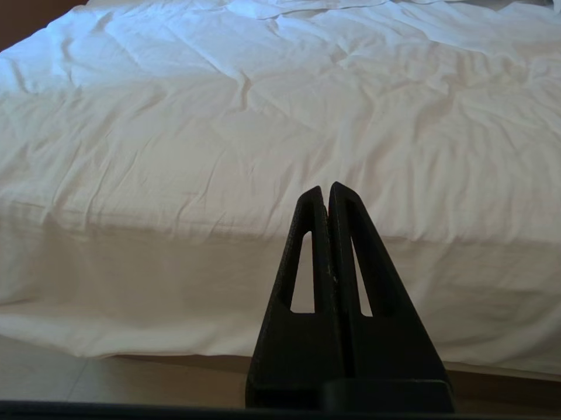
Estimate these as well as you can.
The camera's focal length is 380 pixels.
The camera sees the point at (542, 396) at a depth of 755mm.
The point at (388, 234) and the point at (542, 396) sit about 673mm from each other.
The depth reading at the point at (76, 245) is 465mm.
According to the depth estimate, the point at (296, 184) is 420mm from the camera.
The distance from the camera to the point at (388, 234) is 391mm.
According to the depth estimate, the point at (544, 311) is 409mm from the camera.
